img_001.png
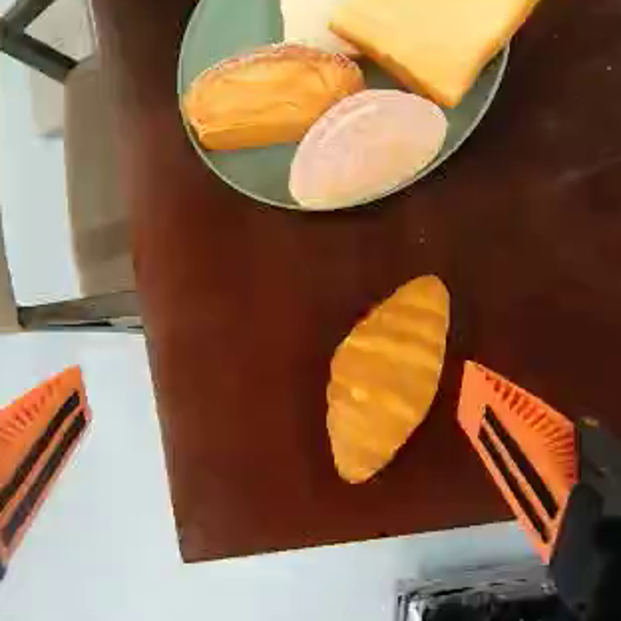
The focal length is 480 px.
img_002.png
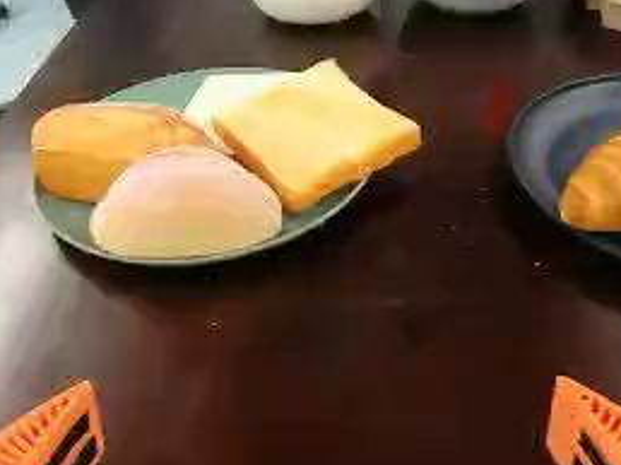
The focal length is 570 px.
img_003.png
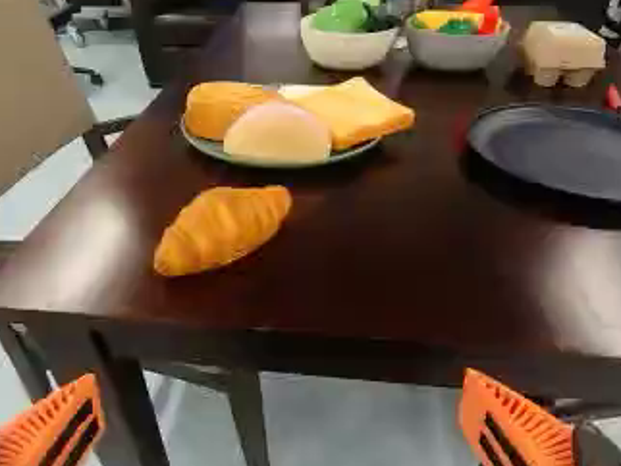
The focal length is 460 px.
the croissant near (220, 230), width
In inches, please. The croissant near (220, 230) is approximately 2.6 in in width.
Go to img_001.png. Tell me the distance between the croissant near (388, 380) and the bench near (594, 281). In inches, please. The Euclidean distance from the croissant near (388, 380) to the bench near (594, 281) measures 5.9 in.
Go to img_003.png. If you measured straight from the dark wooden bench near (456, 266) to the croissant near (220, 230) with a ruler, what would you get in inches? In the real scene, the dark wooden bench near (456, 266) and the croissant near (220, 230) are separated by 7.6 in, point to point.
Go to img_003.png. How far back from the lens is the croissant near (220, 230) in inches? The estimated depth of the croissant near (220, 230) from the camera is 14.3 in.
